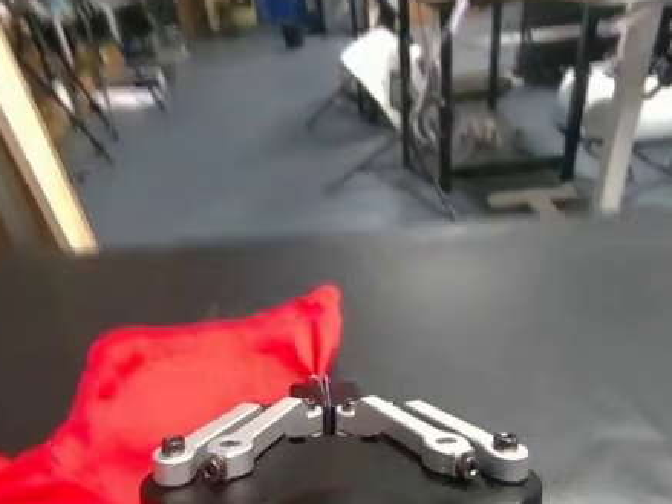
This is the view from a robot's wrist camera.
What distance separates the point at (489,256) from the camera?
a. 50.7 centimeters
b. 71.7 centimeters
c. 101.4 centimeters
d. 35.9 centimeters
d

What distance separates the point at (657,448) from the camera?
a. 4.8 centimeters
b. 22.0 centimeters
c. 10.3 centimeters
b

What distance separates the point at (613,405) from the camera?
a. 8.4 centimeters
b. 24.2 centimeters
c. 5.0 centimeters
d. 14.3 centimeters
b

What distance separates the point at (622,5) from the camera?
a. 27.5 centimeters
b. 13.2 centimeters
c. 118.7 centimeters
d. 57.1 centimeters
c

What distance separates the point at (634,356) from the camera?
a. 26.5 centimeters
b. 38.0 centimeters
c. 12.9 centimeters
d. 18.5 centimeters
a

